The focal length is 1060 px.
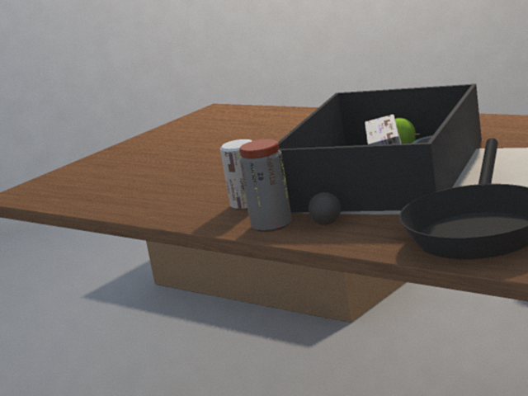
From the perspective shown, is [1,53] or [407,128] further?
[1,53]

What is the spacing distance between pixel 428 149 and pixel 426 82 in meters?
2.916

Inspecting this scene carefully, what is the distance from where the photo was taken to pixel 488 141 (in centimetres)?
190.5

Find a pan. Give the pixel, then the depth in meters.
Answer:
[470,217], 1.753 meters

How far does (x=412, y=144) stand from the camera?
179.7cm

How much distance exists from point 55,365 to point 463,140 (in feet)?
5.370

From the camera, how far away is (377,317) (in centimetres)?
311.9

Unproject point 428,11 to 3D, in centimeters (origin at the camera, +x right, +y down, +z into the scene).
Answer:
(70.9, -80.5, 455.1)

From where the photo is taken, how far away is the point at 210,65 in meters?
4.428

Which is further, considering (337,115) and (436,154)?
(337,115)

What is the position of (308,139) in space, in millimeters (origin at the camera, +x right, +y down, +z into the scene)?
(87, -114, 2071)

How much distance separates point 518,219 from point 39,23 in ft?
9.671

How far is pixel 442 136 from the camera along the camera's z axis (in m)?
1.861

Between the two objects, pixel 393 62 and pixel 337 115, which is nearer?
pixel 337 115

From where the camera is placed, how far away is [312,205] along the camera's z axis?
182.6cm

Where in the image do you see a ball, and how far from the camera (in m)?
[324, 208], 1.814 m

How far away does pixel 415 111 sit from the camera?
2190mm

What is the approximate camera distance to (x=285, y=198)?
1.854 m

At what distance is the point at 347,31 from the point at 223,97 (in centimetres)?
60.2
